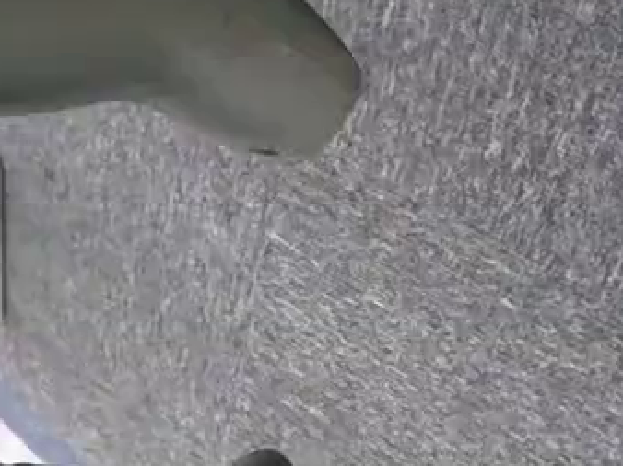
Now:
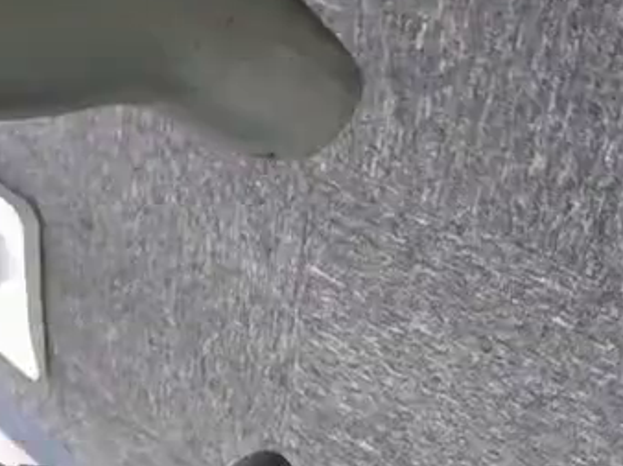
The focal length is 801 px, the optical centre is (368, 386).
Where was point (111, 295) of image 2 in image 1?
[71, 248]
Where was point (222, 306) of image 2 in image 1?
[181, 266]
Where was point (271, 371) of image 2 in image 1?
[227, 333]
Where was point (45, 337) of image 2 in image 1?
[2, 285]
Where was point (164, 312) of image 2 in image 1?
[124, 268]
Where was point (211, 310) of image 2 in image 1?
[170, 269]
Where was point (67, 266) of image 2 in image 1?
[27, 215]
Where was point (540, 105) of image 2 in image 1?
[499, 92]
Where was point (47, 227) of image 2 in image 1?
[8, 173]
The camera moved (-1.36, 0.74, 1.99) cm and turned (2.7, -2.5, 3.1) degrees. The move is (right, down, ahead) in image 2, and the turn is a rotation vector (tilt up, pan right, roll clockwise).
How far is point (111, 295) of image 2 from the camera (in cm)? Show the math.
In image 1: (71, 248)
Lens distortion: small
Without the rotation = (71, 248) rotated by (-2.7, 2.5, -3.1) degrees = (106, 303)
Disparity in y = 303 − 295 = 8 px, too small to triangulate
Estimated depth ≈ 101.8 cm
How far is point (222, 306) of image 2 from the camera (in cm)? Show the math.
In image 1: (181, 266)
Lens distortion: small
Without the rotation = (181, 266) rotated by (-2.7, 2.5, -3.1) degrees = (213, 314)
Disparity in x = 213 − 222 = -9 px, too small to triangulate
Estimated depth ≈ 90.0 cm
